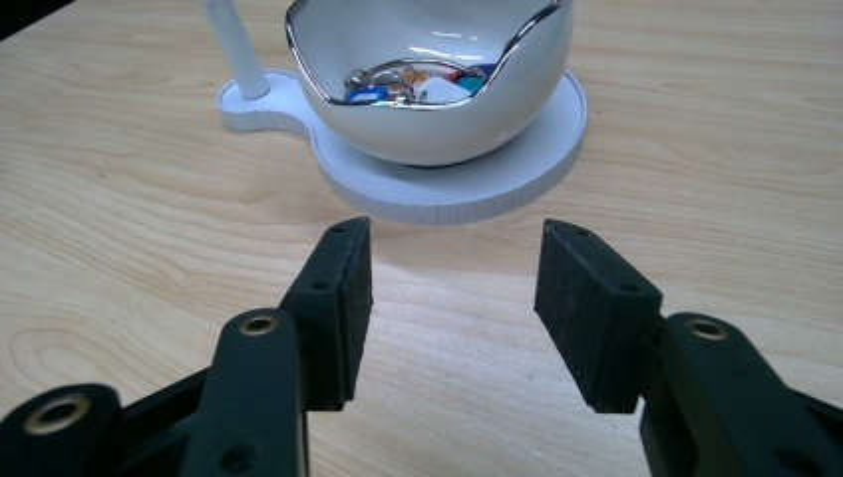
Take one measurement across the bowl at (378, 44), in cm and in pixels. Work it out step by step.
True size ≈ 11.6 cm
Opposite edges: (301, 83), (555, 83)
Size in pixels = 555 - 301 = 254 px
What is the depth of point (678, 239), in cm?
20.3
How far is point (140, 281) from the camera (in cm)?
23.3
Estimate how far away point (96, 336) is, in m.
0.21
